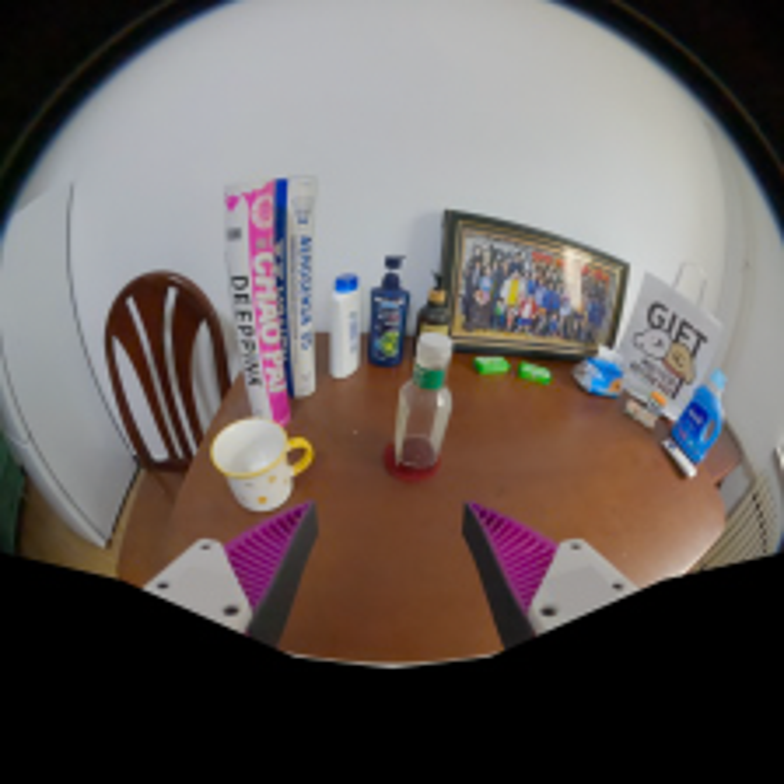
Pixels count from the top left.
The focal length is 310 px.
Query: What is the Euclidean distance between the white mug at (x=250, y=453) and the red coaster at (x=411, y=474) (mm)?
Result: 234
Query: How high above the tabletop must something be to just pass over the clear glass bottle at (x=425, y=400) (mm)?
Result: 206
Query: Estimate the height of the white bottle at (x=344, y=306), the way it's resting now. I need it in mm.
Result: 190
